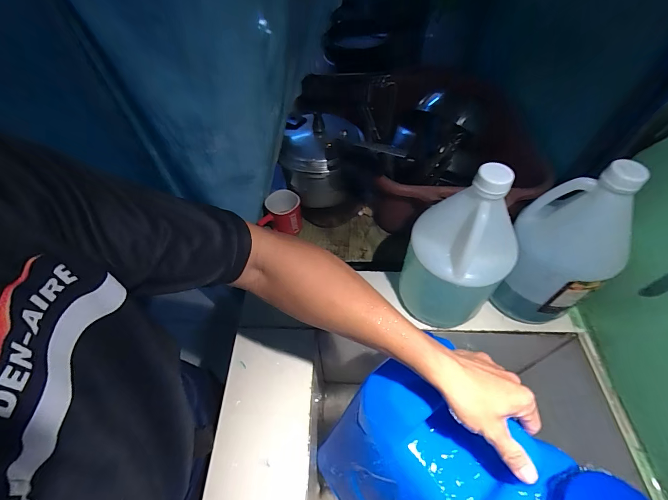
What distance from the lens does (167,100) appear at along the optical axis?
50.2 centimetres

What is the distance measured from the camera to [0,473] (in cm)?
16.3

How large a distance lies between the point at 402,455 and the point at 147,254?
1.167 ft

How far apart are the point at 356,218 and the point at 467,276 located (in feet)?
1.425

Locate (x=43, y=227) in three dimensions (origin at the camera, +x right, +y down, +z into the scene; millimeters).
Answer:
(-169, -13, 187)

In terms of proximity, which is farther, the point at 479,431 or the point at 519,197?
the point at 519,197

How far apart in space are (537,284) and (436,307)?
0.506 ft

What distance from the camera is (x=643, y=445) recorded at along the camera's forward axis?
0.462 m

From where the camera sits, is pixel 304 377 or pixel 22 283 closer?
pixel 22 283

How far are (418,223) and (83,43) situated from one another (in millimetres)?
545

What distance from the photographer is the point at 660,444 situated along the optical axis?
1.463 feet

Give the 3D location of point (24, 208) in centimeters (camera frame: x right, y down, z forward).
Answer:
(-17.3, -2.3, 17.9)

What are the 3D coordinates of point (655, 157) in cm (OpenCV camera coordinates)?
(43.9, -12.6, 43.9)

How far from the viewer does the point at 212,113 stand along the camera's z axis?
537mm

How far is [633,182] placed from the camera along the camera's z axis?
37.8 cm

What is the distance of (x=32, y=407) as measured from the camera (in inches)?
7.15

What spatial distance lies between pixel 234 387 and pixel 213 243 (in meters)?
0.355

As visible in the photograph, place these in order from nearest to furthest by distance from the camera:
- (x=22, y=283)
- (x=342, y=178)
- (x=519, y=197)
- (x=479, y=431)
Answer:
(x=22, y=283)
(x=479, y=431)
(x=519, y=197)
(x=342, y=178)

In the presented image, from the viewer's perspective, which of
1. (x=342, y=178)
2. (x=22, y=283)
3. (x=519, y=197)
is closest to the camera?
(x=22, y=283)

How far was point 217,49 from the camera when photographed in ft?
1.538

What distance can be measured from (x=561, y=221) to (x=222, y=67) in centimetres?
54.4

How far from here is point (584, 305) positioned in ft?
1.877

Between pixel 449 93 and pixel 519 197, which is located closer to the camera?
pixel 519 197
